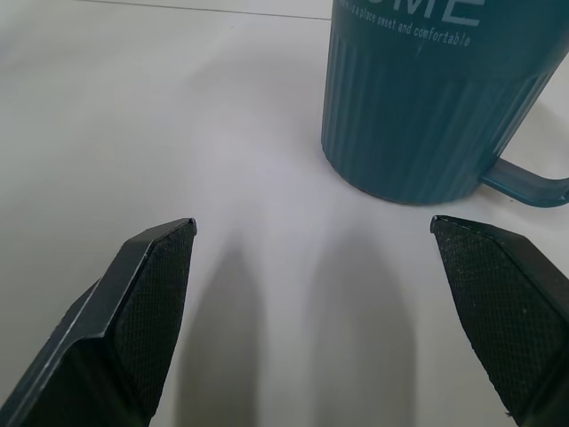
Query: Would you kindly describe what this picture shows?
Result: A dark teal-blue mug stands on a plain white surface, with two black gripper fingers reaching in from the bottom corners.
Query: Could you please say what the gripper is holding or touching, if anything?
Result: Nothing at all
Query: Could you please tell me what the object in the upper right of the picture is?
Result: It is a dark teal-blue mug with a handle and white lettering.
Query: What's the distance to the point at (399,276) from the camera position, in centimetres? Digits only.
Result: 11.8
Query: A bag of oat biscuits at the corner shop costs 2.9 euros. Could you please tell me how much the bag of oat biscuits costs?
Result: 2.9 euros
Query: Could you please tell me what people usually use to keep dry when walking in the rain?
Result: An umbrella or a raincoat
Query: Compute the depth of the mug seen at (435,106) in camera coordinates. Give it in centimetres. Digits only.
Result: 9.8
